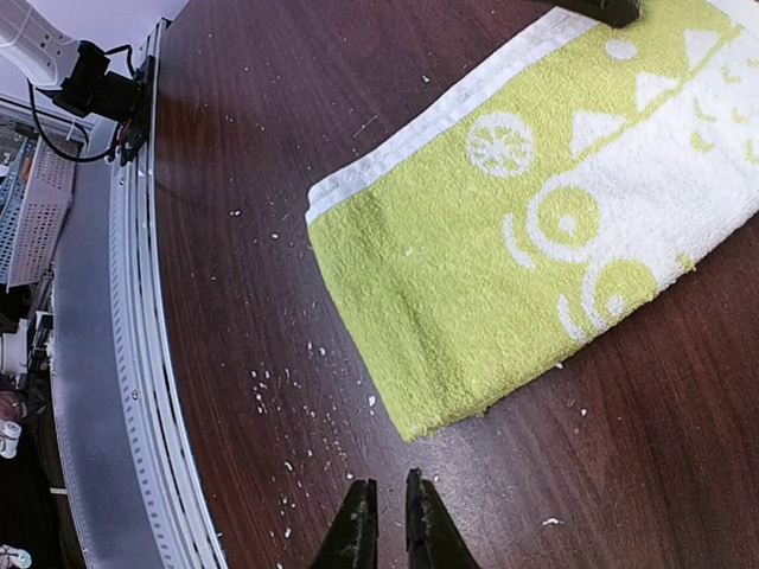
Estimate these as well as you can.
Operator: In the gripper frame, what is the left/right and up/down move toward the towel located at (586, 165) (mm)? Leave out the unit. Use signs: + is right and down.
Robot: (75, -73)
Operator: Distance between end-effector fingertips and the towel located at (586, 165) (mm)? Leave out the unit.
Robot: 132
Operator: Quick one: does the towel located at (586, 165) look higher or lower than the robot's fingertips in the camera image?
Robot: higher
